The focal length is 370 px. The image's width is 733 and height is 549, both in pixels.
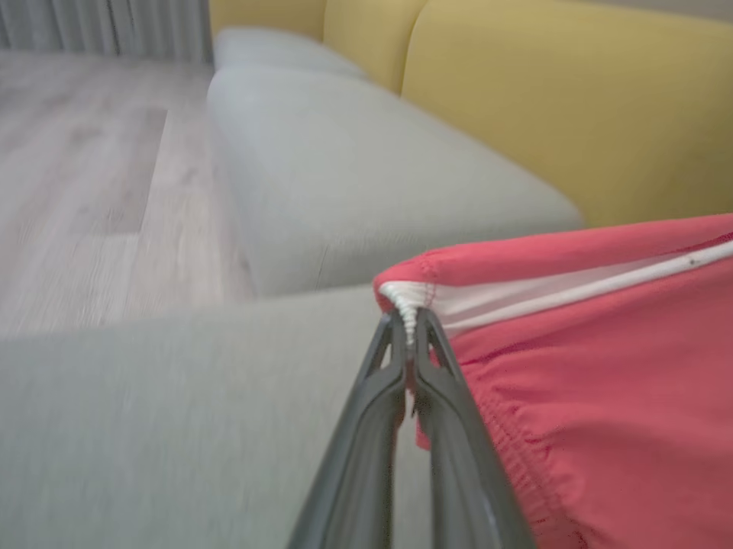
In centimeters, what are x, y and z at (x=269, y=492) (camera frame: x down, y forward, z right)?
(10.5, 18.0, -4.7)

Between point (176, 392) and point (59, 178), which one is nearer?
point (176, 392)

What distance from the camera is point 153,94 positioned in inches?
82.13

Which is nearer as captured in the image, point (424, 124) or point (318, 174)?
point (318, 174)

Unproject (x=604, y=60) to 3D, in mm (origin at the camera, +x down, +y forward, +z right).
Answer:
(-410, 670, 451)

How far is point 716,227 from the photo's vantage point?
0.18 m

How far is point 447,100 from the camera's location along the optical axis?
1167 millimetres

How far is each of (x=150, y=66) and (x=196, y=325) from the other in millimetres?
3032

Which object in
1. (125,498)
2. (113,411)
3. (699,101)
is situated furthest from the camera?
(699,101)

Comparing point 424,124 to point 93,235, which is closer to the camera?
point 424,124

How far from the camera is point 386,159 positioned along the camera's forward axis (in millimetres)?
643

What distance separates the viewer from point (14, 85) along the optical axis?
75.92 inches

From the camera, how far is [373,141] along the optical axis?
71.0 cm

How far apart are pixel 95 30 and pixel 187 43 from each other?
571 mm

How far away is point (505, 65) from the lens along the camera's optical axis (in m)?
0.92

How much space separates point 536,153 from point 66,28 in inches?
129.16

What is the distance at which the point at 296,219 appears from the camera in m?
0.52

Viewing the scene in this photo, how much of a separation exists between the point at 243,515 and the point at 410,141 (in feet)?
2.30

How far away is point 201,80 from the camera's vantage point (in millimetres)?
2514

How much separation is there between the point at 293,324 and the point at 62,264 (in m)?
0.87

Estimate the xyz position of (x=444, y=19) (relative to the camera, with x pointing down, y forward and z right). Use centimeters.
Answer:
(-80.5, 117.2, 24.6)

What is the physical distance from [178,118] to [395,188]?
65.29 inches

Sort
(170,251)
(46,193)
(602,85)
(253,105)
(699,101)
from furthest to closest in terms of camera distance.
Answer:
(46,193) > (170,251) > (253,105) > (602,85) > (699,101)
